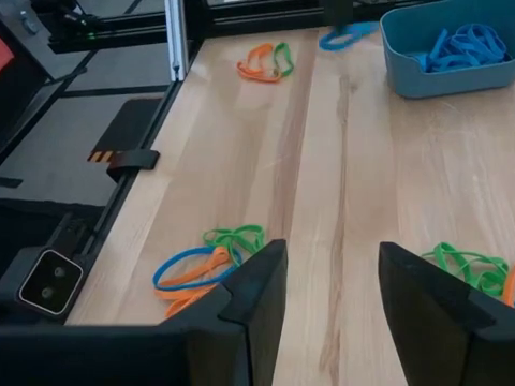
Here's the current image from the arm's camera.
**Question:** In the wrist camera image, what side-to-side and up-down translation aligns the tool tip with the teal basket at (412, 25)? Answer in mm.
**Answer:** 118 millimetres to the right and 100 millimetres up, then it's aligned.

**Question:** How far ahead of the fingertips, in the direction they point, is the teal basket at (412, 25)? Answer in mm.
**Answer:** Still 356 millimetres.

